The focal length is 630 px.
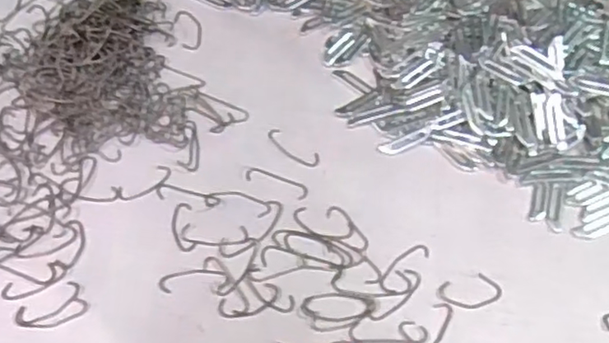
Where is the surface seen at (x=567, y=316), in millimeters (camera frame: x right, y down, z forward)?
(159, 88, 382)

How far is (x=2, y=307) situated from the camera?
1.162 ft

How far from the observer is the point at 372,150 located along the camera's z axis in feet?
1.405

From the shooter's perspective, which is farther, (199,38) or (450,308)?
(199,38)

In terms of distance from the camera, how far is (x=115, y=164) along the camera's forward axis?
0.411 m

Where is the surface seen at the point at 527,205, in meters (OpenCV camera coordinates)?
(0.147, 0.023, 0.415)

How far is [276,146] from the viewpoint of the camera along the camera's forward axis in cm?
42.5

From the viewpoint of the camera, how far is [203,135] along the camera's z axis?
16.80 inches

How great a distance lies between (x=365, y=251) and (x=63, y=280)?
18.1cm

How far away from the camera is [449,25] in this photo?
0.473 metres

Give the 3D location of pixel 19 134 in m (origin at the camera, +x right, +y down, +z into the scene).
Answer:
(-0.188, -0.024, 0.416)

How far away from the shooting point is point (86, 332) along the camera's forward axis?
1.157 ft

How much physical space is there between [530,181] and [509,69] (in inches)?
3.30

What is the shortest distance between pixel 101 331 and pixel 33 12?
0.824 ft

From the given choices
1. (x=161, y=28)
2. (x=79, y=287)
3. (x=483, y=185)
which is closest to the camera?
(x=79, y=287)

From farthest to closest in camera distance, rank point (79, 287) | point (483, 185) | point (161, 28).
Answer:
point (161, 28) > point (483, 185) > point (79, 287)

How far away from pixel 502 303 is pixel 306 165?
150 mm

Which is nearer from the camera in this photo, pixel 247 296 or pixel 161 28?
pixel 247 296

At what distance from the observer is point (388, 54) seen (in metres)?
0.463

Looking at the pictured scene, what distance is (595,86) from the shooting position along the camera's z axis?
45.6 cm

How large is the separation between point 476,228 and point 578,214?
0.071m

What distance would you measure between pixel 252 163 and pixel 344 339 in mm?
129

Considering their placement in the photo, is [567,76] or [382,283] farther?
[567,76]
